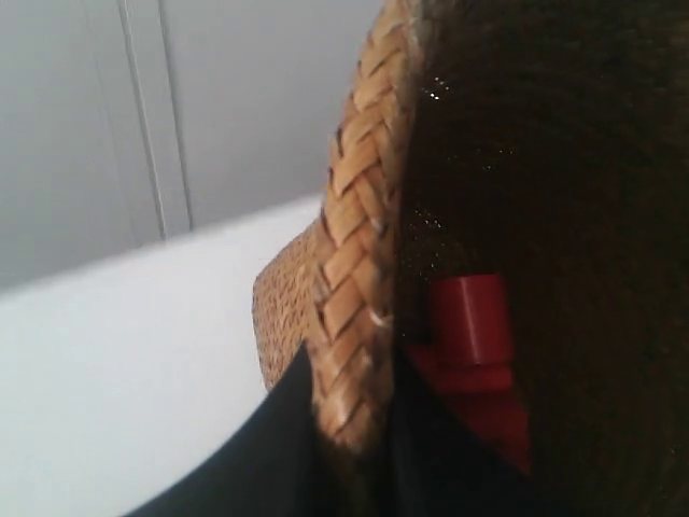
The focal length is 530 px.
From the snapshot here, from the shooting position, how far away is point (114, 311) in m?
0.617

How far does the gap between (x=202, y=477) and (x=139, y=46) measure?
78.1 centimetres

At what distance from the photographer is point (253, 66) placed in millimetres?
843

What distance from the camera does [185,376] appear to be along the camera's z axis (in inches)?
22.06

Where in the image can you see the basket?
(361, 237)

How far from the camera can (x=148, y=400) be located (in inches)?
21.12

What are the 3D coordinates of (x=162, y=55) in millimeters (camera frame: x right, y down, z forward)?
(-258, -256, 764)

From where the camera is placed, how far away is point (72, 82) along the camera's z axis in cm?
72.3

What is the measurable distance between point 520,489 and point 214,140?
0.877m

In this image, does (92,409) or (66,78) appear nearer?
(92,409)

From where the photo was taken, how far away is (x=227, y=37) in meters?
0.798

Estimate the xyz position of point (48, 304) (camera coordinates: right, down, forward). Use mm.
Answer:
(-339, 80, 618)

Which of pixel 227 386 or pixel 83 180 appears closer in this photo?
pixel 227 386

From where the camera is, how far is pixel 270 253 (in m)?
0.711

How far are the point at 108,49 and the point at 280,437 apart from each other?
0.769 meters

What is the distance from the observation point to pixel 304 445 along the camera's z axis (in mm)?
75

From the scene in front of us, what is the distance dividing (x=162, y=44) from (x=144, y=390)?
479mm

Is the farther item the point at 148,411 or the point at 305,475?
the point at 148,411
